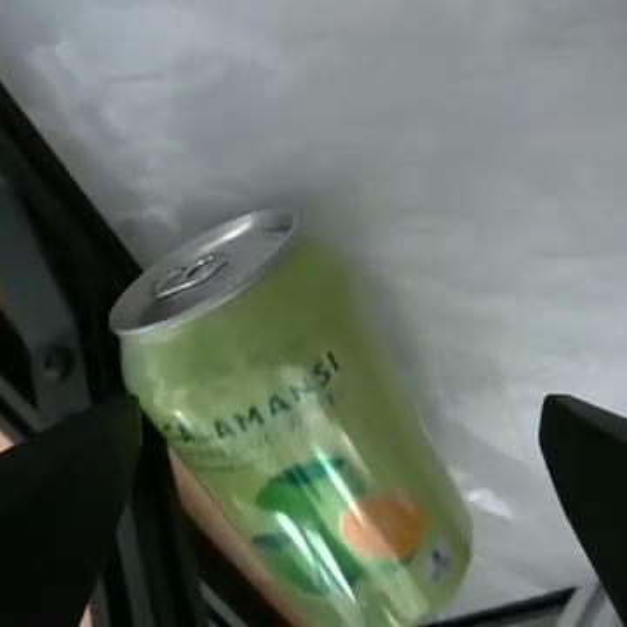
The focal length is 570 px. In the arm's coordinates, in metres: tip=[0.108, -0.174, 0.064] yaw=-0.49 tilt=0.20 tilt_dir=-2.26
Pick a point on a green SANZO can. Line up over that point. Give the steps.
Green SANZO can: at (262, 377)
Spot straight below the gripper: (331, 327)
Offset right in the picture ~ -0.017 m
Offset up in the picture ~ -0.007 m
Picture right, in the arm's axes = (cos(yaw), sin(yaw)) = (cos(-0.49), sin(-0.49)) = (0.882, -0.471)
Picture up, in the arm's axes = (-sin(yaw), cos(yaw)) = (0.471, 0.882)
Move = offset right * picture right + offset up * picture up = -0.017 * (0.882, -0.471) + (-0.007) * (0.471, 0.882) = (-0.018, 0.002) m
Goal = tip + move = (0.108, -0.174) + (-0.018, 0.002) = (0.090, -0.172) m
Length of the move = sqrt((-0.018)**2 + 0.002**2) = 0.018 m
Already lined up (within 0.02 m)? 0.018 < 0.02, so yes
